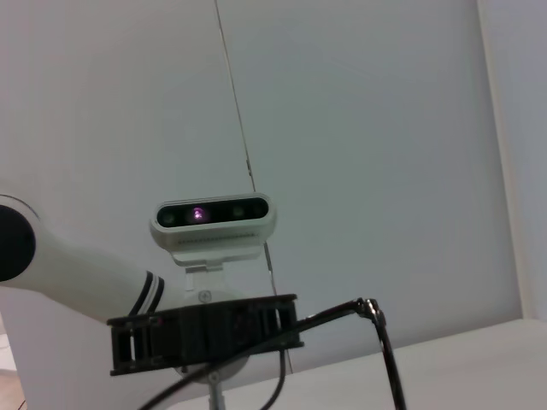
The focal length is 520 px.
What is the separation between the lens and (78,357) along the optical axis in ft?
2.527

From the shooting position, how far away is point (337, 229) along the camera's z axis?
31.48 inches

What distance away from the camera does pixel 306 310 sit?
0.804 meters

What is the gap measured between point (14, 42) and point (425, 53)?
58.6cm

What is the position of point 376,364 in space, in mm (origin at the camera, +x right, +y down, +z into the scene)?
(144, 235, 774)

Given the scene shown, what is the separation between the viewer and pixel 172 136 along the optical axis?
2.461ft

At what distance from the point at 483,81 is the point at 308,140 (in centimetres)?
29.0

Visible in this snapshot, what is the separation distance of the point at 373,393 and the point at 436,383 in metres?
0.084

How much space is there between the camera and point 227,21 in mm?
743

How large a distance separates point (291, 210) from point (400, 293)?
0.733ft

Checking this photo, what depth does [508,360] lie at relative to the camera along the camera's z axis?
717mm

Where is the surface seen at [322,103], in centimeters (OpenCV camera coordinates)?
(6.5, -15.4, 77.6)

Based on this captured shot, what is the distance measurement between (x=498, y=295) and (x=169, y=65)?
630 millimetres

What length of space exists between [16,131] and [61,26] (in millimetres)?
157

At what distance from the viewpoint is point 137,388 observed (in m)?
0.780

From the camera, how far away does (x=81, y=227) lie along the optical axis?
0.747 metres

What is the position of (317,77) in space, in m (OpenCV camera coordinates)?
(0.057, -0.192, 0.771)

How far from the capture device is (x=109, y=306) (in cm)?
41.6
